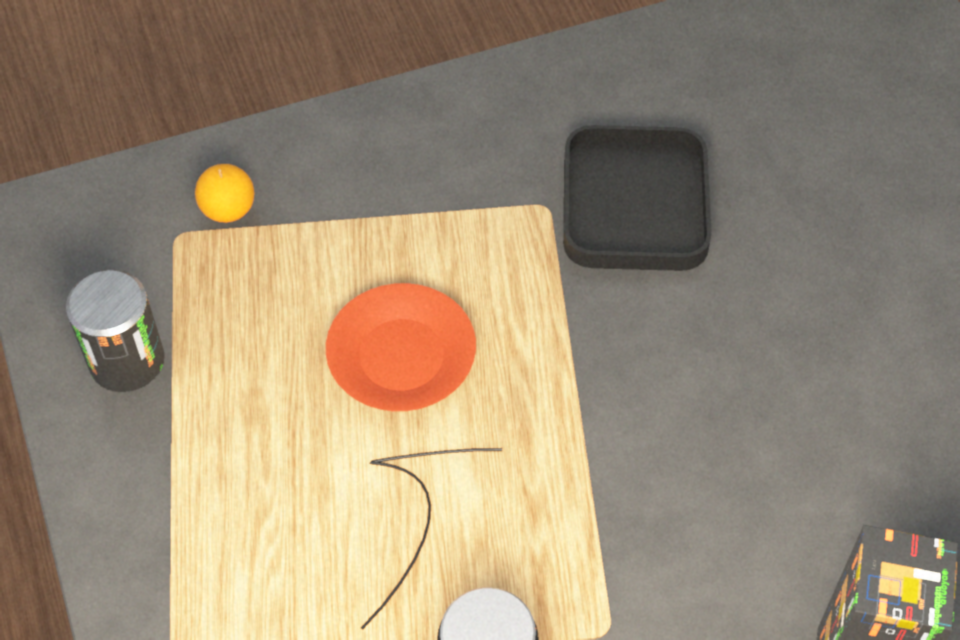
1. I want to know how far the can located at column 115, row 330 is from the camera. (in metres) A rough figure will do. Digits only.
1.5
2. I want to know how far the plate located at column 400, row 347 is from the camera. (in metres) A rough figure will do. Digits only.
1.6
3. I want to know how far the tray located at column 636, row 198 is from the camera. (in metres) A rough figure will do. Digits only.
1.7
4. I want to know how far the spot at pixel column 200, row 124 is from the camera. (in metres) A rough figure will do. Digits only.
2.9
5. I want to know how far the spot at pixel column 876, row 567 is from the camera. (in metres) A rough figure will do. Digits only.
1.3
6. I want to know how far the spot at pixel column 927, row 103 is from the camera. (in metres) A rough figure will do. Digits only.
1.8
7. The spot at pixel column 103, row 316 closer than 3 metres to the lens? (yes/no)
yes
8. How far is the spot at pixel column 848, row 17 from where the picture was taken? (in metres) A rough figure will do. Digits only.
1.9
